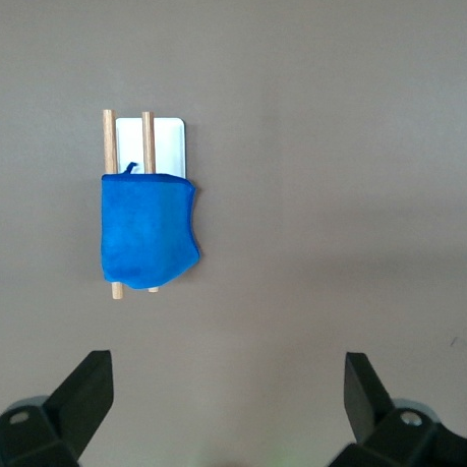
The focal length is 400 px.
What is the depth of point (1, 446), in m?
0.098
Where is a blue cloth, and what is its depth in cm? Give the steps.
Pixel: (150, 247)
Opposite edges: (150, 174), (150, 287)
Span in the image = 287 − 174 = 113 px
Physical span ≈ 15.2 cm
Depth = focal length × physical span ÷ span in the image = 400 × 15.2 ÷ 113 = 53.8 cm
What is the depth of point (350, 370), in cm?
15.6
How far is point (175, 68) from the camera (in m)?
0.595
